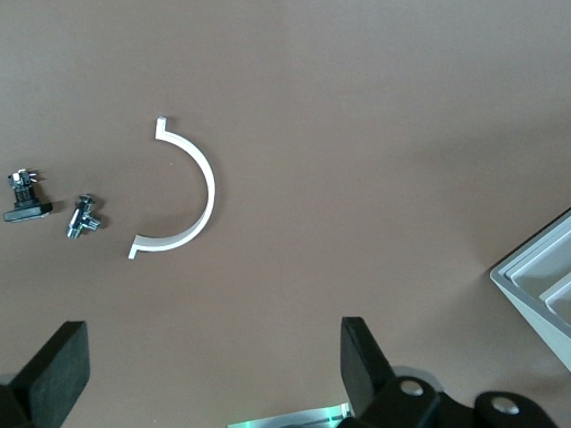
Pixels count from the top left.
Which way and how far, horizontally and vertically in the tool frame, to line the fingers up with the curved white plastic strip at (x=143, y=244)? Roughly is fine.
left by 126 millimeters, down by 80 millimeters
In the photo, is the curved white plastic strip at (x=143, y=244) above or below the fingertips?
above
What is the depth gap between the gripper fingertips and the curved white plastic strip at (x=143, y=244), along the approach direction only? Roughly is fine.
approximately 412 millimeters
